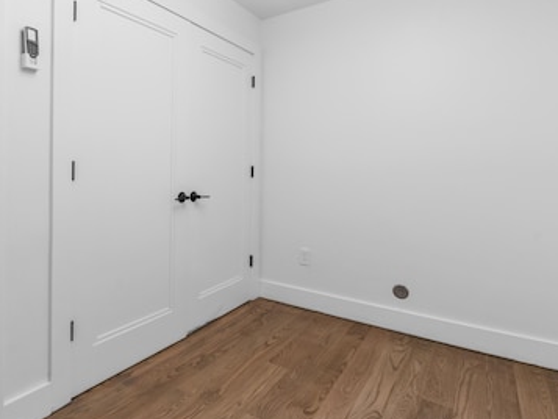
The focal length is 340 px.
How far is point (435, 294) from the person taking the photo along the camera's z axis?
256 centimetres

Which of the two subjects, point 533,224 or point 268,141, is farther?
point 268,141

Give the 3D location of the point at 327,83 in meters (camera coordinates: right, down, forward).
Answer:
(0.36, -1.04, 2.75)

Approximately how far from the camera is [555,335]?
227 cm

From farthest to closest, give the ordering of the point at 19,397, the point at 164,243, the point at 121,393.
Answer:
the point at 164,243, the point at 121,393, the point at 19,397

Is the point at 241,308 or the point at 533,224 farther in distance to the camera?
the point at 241,308

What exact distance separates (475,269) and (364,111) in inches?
51.1

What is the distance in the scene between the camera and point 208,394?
1834mm

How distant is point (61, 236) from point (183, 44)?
1.43 metres

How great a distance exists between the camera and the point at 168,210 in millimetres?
2196

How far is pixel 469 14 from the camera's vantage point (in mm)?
2270

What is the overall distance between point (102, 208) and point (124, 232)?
0.21 metres

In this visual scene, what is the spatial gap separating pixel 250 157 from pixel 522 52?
1968 mm

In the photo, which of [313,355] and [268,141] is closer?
[313,355]

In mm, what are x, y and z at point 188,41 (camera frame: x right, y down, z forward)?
(-637, -1162, 2183)

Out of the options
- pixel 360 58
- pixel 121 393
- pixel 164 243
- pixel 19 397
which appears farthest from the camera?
pixel 360 58

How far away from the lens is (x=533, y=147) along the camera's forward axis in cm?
220

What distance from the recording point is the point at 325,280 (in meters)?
2.92

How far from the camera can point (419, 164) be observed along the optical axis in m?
2.51

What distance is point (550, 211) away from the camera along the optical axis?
221 cm

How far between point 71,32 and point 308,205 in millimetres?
2078

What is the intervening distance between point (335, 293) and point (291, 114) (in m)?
1.51

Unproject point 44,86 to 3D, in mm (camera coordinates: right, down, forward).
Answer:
(-1081, -566, 1405)
